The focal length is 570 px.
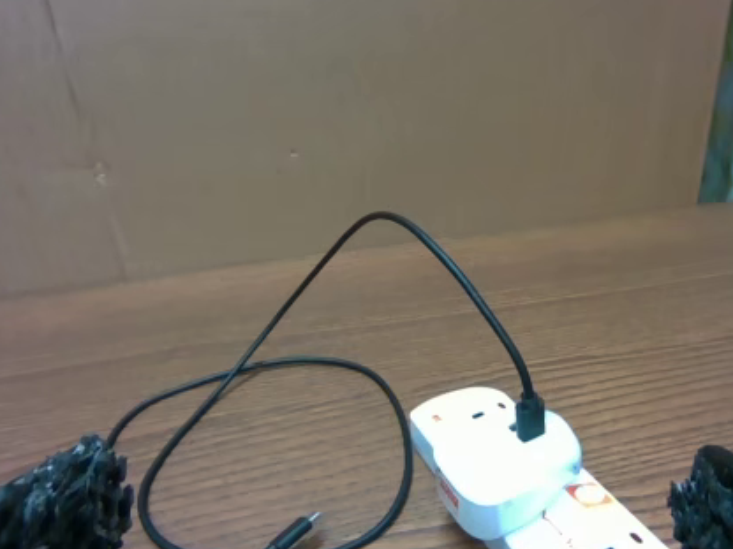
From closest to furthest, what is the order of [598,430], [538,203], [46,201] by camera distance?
[598,430], [46,201], [538,203]

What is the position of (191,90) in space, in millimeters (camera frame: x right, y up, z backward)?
(-167, 178, -561)

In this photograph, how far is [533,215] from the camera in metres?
0.648

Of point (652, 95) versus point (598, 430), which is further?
point (652, 95)

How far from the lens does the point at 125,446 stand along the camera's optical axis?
1.267ft

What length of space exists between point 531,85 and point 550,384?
1.119 feet

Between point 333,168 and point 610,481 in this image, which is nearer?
point 610,481

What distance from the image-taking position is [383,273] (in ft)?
1.903

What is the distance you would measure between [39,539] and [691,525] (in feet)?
0.315

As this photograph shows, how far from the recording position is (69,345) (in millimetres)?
515

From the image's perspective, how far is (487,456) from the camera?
27.1 centimetres

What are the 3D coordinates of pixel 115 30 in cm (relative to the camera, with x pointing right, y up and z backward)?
(-22.8, 22.3, -53.5)

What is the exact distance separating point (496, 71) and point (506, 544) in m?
0.468

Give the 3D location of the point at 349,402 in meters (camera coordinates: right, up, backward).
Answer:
(-0.010, -0.089, -0.403)

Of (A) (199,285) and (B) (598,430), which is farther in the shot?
(A) (199,285)

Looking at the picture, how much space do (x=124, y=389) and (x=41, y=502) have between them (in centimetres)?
39.8

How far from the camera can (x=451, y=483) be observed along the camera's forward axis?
267 mm

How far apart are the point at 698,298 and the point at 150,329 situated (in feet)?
1.581

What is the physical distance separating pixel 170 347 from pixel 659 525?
1.260 ft

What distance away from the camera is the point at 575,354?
422mm

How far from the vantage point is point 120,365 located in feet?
1.565

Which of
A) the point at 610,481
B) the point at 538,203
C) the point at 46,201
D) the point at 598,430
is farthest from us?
the point at 538,203

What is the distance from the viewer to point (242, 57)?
552 mm
